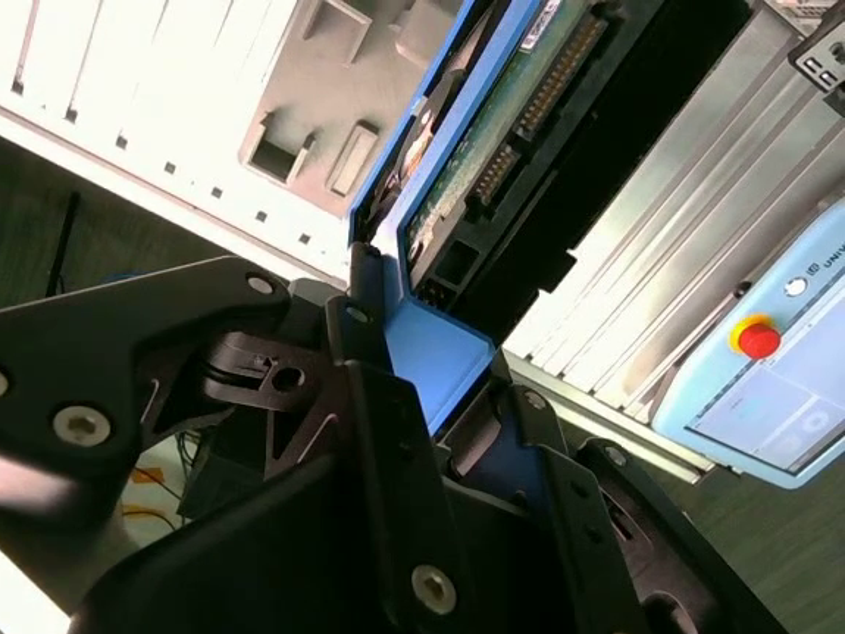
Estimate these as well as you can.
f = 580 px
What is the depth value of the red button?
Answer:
47.4 cm
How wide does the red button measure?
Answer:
3.1 cm
